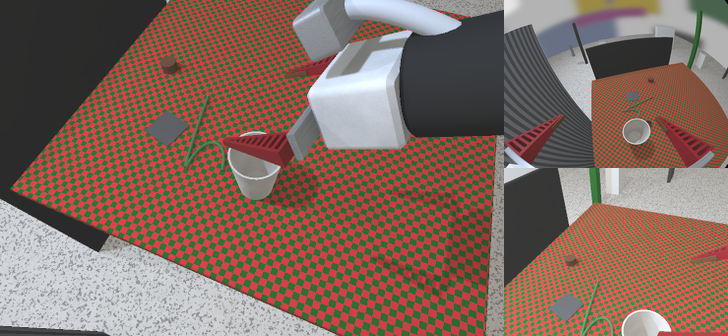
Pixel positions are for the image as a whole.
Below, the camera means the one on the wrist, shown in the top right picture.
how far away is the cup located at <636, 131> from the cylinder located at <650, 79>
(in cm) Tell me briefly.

The cylinder located at <650, 79> and the cup located at <636, 131> are 32.7 centimetres apart.

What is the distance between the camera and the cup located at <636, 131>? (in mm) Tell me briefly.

The cup located at <636, 131> sits 337 millimetres from the camera.

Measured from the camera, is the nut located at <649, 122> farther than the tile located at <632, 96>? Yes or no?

no

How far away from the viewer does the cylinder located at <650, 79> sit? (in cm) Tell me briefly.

From the lens, the cylinder located at <650, 79> is about 52.6 centimetres away.

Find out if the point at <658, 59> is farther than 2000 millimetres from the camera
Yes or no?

no

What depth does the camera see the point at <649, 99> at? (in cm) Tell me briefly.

The z-distance from the camera to the point at <649, 99> is 45.2 centimetres.

